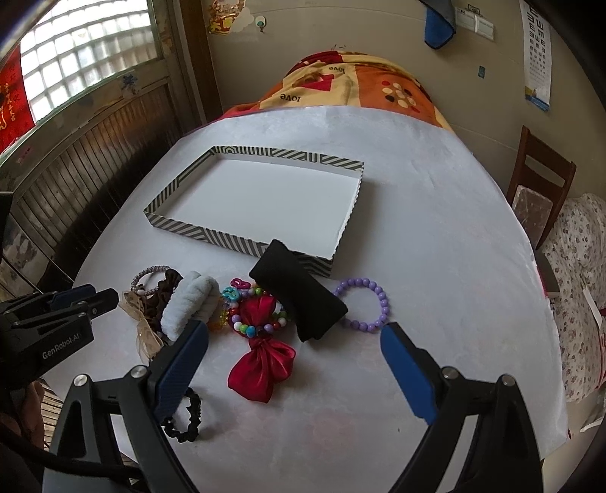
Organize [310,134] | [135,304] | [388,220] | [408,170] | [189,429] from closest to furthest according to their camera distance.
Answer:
[189,429]
[135,304]
[388,220]
[408,170]
[310,134]

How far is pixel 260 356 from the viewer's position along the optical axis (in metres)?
0.209

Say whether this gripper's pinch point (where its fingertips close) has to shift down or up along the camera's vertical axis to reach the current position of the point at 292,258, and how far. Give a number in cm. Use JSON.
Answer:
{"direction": "up", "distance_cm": 3.7}

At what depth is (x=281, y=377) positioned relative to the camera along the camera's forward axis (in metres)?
0.192

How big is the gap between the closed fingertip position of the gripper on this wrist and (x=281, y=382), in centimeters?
11.7

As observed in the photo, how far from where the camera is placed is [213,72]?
0.658 metres

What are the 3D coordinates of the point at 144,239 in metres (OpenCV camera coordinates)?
(-0.258, -0.035, 0.344)

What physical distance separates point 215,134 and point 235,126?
5.6 cm

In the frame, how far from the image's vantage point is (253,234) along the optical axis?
12.85 inches

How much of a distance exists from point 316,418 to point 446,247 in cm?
28.8

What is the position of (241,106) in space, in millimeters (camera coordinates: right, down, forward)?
(-142, -421, 530)

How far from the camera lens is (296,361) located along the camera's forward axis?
22.1cm

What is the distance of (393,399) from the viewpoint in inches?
7.35

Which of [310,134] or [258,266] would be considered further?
[310,134]

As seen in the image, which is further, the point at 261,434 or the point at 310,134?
the point at 310,134

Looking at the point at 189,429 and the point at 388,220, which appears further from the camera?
the point at 388,220

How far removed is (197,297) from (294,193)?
0.234 meters

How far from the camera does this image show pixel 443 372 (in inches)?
2.55

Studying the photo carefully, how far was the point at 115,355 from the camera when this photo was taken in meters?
0.223

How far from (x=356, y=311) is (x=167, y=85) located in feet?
2.768

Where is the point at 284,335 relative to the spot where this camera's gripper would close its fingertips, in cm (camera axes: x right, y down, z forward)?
(-1.0, 4.5, 11.0)

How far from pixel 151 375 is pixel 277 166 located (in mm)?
428

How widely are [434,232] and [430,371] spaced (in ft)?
1.015

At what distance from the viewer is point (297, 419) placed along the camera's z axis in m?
0.185

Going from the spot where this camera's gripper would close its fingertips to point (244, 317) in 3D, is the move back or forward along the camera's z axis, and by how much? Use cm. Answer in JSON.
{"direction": "forward", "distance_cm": 10.2}

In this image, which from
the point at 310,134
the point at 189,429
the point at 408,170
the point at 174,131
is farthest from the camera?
the point at 174,131

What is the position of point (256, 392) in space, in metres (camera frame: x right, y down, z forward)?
(-0.033, 0.123, 0.187)
